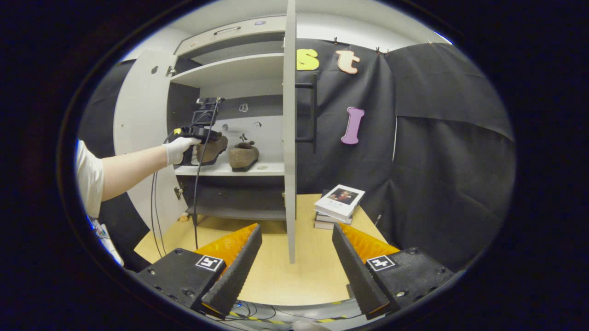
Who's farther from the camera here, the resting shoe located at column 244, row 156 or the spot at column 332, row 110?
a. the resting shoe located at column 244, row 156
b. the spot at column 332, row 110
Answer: b. the spot at column 332, row 110
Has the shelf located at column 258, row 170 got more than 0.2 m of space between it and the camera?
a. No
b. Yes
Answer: b. Yes
